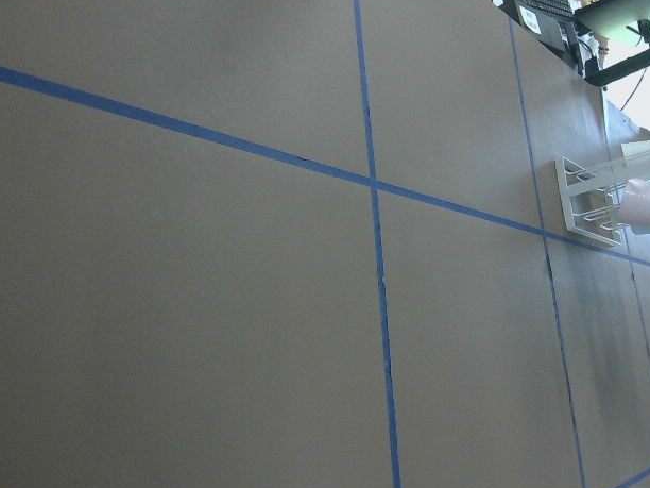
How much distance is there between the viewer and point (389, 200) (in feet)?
1.744

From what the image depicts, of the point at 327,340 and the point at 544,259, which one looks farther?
the point at 544,259

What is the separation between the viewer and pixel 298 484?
1.243 feet

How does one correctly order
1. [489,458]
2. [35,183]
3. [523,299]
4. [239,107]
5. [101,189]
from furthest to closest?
[523,299] > [489,458] > [239,107] > [101,189] > [35,183]

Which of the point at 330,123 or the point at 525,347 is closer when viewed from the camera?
the point at 330,123

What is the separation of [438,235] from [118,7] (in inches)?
15.46

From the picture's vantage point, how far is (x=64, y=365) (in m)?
0.290

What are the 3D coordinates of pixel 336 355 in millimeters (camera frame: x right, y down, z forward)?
(10, 98, 433)

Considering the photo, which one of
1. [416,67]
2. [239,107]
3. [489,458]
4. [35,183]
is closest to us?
[35,183]

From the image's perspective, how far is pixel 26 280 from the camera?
28.6 cm

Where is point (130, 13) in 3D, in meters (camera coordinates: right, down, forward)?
(-0.146, -0.173, 0.371)

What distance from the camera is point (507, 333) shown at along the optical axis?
2.091 feet

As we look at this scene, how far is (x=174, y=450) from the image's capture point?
32.2 cm

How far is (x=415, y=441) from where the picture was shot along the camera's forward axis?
47.7cm

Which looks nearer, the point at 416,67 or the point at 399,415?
the point at 399,415

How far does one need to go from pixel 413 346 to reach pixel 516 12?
0.834 m

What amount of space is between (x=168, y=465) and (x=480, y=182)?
52.8cm

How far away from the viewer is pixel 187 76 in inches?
15.48

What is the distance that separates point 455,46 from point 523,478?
0.581m

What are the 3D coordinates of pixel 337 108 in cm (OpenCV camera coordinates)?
(1.3, -13.8, 50.8)

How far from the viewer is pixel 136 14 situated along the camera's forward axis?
375 millimetres

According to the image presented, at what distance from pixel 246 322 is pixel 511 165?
1.771 feet
